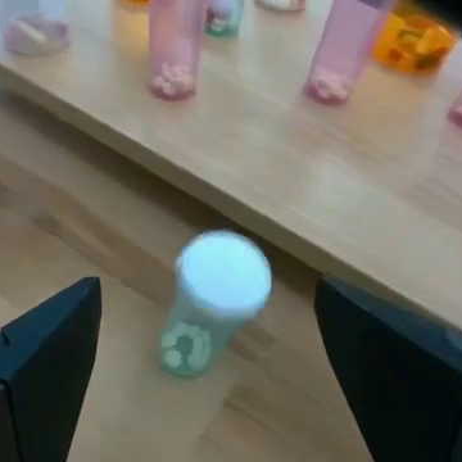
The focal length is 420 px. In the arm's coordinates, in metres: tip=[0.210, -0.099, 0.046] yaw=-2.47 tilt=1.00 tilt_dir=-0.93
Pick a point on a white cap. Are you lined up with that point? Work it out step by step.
White cap: pixel (223, 268)
Where the gripper would land, going straight down: (217, 314)
Offset right in the image ≈ 0.002 m
Offset up in the image ≈ 0.014 m
Image right, in the arm's axes = (cos(yaw), sin(yaw)) = (cos(-2.47), sin(-2.47)) = (-0.783, -0.622)
Image up, in the arm's axes = (-sin(yaw), cos(yaw)) = (0.622, -0.783)
Move = offset right × image right + offset up × image up = 0.002 × (-0.783, -0.622) + 0.014 × (0.622, -0.783) = (0.007, -0.012) m
Target = tip + move = (0.210, -0.099) + (0.007, -0.012) = (0.217, -0.111) m
Distance to move = √(0.007² + (-0.012)²) = 0.014 m
Lined up (within 0.02 m)? 0.014 < 0.02, so yes
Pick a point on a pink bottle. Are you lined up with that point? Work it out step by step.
Pink bottle: pixel (357, 37)
Where the gripper would land, going straight down: (217, 314)
Offset right in the image ≈ 0.063 m
Offset up in the image ≈ 0.119 m
Image right, in the arm's axes = (cos(yaw), sin(yaw)) = (cos(-2.47), sin(-2.47)) = (-0.783, -0.622)
Image up, in the arm's axes = (-sin(yaw), cos(yaw)) = (0.622, -0.783)
Move = offset right × image right + offset up × image up = 0.063 × (-0.783, -0.622) + 0.119 × (0.622, -0.783) = (0.025, -0.132) m
Target = tip + move = (0.210, -0.099) + (0.025, -0.132) = (0.235, -0.231) m
Distance to move = √(0.025² + (-0.132)²) = 0.134 m
Lined up (within 0.02 m)? 0.134 ≥ 0.02, so no
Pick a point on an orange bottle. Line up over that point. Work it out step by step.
Orange bottle: pixel (417, 40)
Where the gripper would land, going straight down: (217, 314)
Offset right in the image ≈ 0.111 m
Offset up in the image ≈ 0.156 m
Image right, in the arm's axes = (cos(yaw), sin(yaw)) = (cos(-2.47), sin(-2.47)) = (-0.783, -0.622)
Image up, in the arm's axes = (-sin(yaw), cos(yaw)) = (0.622, -0.783)
Move = offset right × image right + offset up × image up = 0.111 × (-0.783, -0.622) + 0.156 × (0.622, -0.783) = (0.010, -0.191) m
Target = tip + move = (0.210, -0.099) + (0.010, -0.191) = (0.220, -0.290) m
Distance to move = √(0.010² + (-0.191)²) = 0.191 m
Already lined up (within 0.02 m)? 0.191 ≥ 0.02, so no
